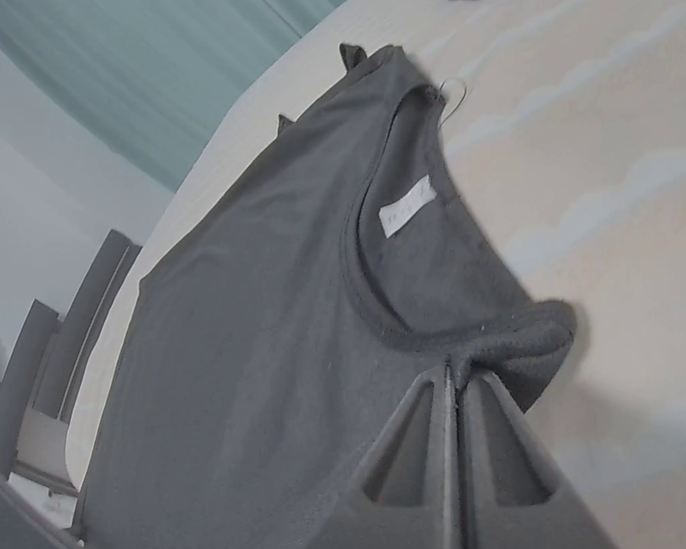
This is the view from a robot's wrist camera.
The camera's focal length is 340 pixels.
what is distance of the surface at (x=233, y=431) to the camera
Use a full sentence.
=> The distance between the lens and the surface at (x=233, y=431) is 20.5 centimetres.
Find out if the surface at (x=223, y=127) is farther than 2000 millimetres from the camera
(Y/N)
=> N.
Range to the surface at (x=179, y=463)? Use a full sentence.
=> Looking through the camera, the surface at (x=179, y=463) is about 24.3 centimetres away.
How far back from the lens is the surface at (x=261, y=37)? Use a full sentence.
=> The range from the camera to the surface at (x=261, y=37) is 145.5 centimetres.
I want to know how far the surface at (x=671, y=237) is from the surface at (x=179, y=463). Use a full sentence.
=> The actual distance between the surface at (x=671, y=237) and the surface at (x=179, y=463) is close to 31.2 centimetres.
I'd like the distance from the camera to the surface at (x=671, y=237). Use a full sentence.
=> The range from the camera to the surface at (x=671, y=237) is 7.3 centimetres.
